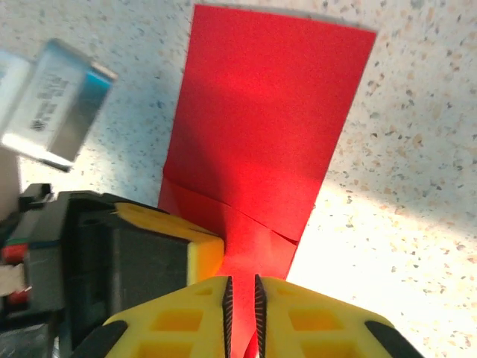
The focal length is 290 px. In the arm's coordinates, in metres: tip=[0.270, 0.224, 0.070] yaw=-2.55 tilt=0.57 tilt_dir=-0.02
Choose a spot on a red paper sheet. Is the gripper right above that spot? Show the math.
Red paper sheet: at (270, 81)
Going straight down, the gripper lands at: (301, 234)
Error right in the picture ≈ -0.016 m
Error up in the picture ≈ 0.077 m
Picture right, in the arm's axes = (cos(yaw), sin(yaw)) = (cos(-2.55), sin(-2.55)) = (-0.830, -0.558)
Picture up, in the arm's axes = (-sin(yaw), cos(yaw)) = (0.558, -0.830)
Move = error right * picture right + error up * picture up = -0.016 * (-0.830, -0.558) + 0.077 * (0.558, -0.830) = (0.056, -0.055) m
Target = tip + move = (0.270, 0.224) + (0.056, -0.055) = (0.326, 0.169) m
Length of the move = sqrt(0.056^2 + (-0.055)^2) = 0.078 m
Lined up (within 0.02 m)? 0.078 >= 0.02, so no
